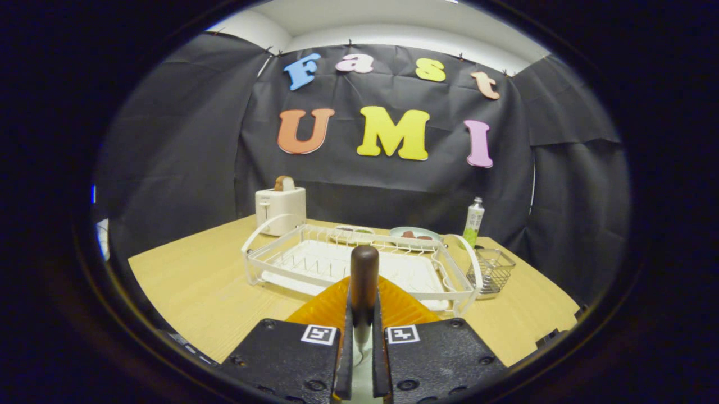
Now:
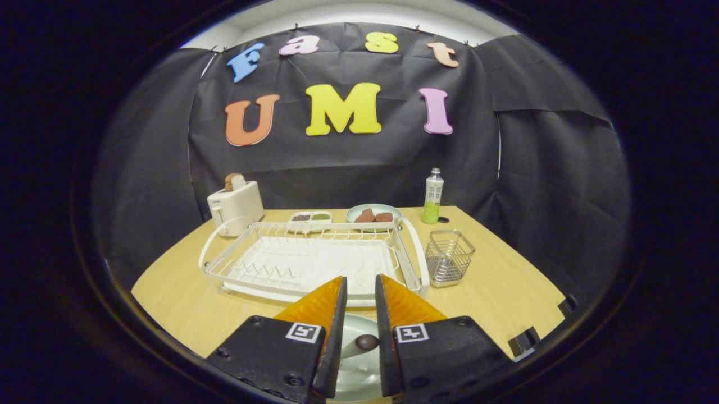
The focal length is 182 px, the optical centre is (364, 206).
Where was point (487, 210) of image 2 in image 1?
[517, 244]
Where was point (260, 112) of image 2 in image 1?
[314, 124]
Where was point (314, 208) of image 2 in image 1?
[356, 225]
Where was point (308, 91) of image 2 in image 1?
[362, 111]
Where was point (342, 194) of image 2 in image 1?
[383, 215]
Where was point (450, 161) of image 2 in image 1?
[488, 195]
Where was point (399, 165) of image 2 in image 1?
[441, 193]
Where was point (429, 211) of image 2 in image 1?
[468, 238]
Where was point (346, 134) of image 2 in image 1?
[395, 158]
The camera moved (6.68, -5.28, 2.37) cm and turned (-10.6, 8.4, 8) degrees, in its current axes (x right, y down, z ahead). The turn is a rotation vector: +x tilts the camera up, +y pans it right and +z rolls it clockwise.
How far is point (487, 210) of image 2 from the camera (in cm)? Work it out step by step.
Match in image 1: (517, 244)
Lens distortion: too large to triangulate
Depth by eye: about 94.3 cm
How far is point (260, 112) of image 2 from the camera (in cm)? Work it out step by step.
Match in image 1: (314, 124)
Lens distortion: too large to triangulate
Depth by eye: about 65.2 cm
